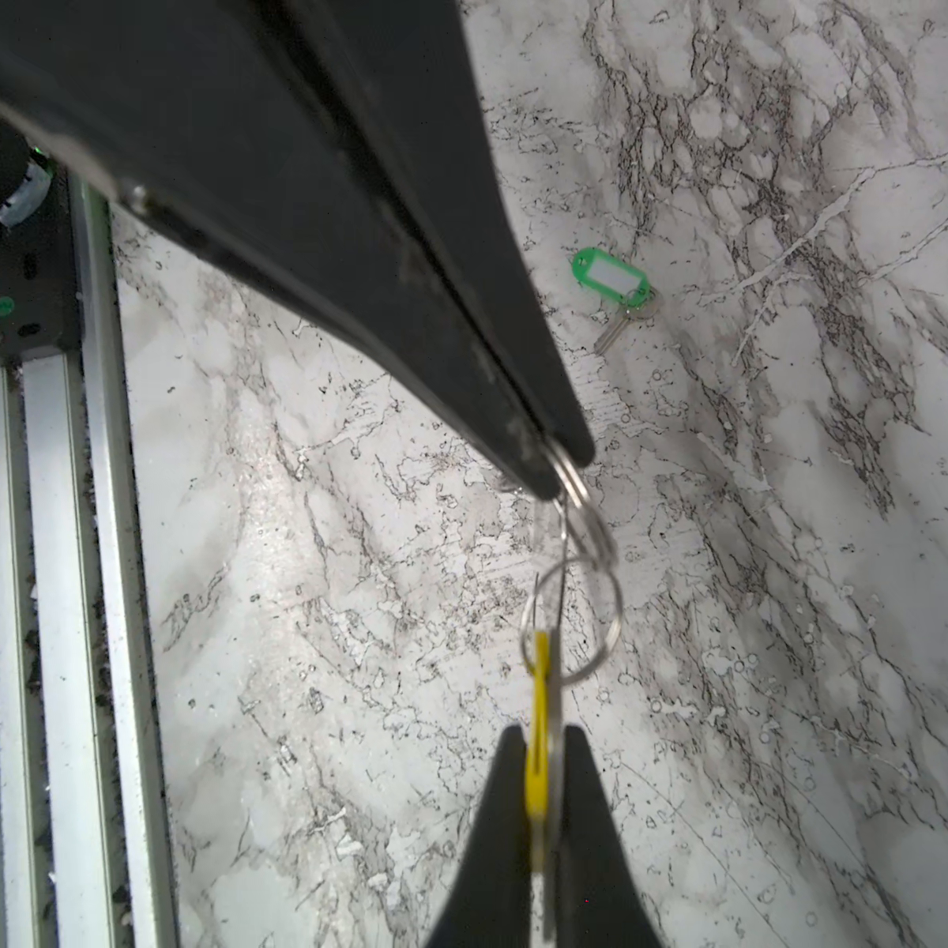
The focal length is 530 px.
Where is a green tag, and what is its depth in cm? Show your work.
Pixel: (600, 271)
Edges: (573, 257), (649, 297)
Apparent size = √((649 − 573)² + (297 − 257)²) = 86 px
True size ≈ 5.1 cm
Depth = focal length × true size ÷ apparent size = 530 × 5.1 ÷ 86 = 31.4 cm
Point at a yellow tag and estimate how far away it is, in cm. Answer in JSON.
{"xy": [536, 765], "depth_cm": 7.9}
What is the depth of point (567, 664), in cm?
26.6
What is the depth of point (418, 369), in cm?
6.0
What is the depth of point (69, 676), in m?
0.250
